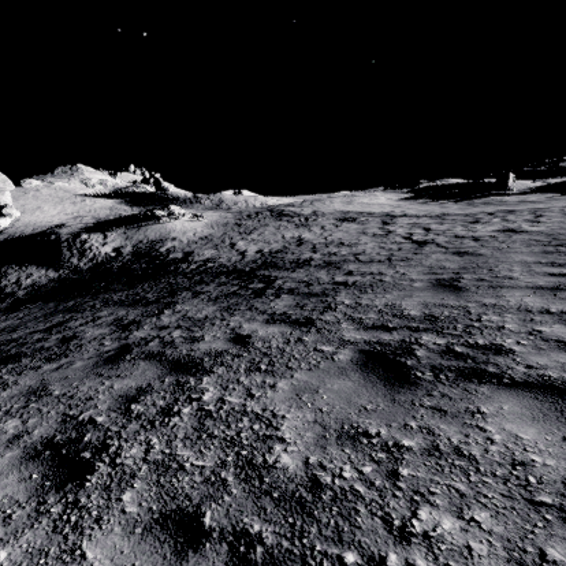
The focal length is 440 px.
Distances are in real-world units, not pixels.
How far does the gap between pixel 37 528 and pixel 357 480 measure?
6.62 feet

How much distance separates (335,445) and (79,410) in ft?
9.21

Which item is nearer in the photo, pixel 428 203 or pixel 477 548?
pixel 477 548

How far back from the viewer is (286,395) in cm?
439

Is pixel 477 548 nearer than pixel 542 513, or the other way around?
pixel 477 548

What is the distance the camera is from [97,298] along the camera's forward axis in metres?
15.7

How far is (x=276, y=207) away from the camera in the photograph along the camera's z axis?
48.5 metres

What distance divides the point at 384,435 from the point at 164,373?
2.99 metres

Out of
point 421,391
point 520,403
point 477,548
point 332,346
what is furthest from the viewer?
point 332,346

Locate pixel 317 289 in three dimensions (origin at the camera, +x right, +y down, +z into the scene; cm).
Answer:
(73, 9, 982)

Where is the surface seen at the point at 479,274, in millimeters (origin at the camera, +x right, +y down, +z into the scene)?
(3899, -233, 9160)

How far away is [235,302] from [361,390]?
5.72 metres

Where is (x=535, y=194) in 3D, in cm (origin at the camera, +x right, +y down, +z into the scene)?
(2770, -1001, 4971)

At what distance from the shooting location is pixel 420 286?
8.68m

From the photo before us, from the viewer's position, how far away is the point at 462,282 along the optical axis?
8580mm

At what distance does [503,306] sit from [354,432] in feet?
13.2

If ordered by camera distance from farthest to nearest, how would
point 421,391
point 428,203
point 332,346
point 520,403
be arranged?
1. point 428,203
2. point 332,346
3. point 421,391
4. point 520,403

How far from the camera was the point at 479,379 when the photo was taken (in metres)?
4.25

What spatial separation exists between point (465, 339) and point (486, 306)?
5.19 ft

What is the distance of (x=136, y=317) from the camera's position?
9.86 m

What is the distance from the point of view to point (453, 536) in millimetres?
2450

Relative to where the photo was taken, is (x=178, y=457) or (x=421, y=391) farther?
(x=421, y=391)

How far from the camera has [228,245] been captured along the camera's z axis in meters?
26.9
